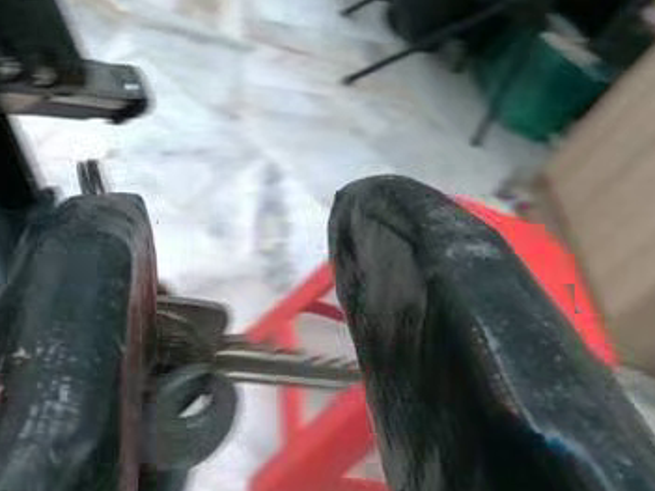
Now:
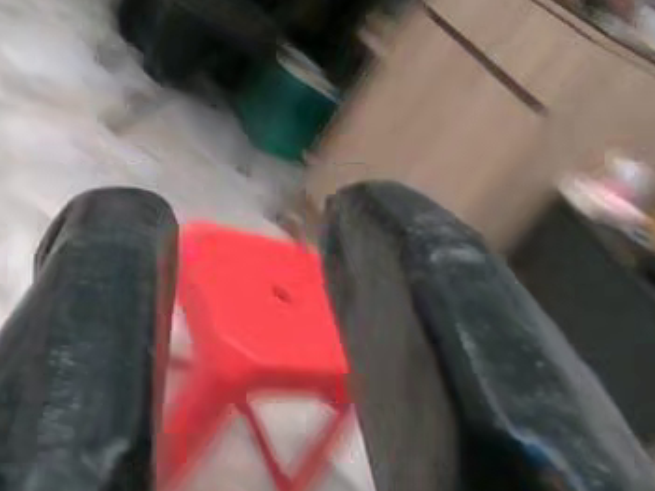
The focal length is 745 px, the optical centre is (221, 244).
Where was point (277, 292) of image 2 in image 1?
hidden
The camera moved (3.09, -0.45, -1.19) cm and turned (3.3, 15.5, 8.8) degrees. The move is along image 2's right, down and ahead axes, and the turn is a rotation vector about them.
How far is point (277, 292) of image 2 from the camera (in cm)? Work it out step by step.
Match in image 1: hidden, so can't triangulate
Depth by eye ≈ 100.3 cm
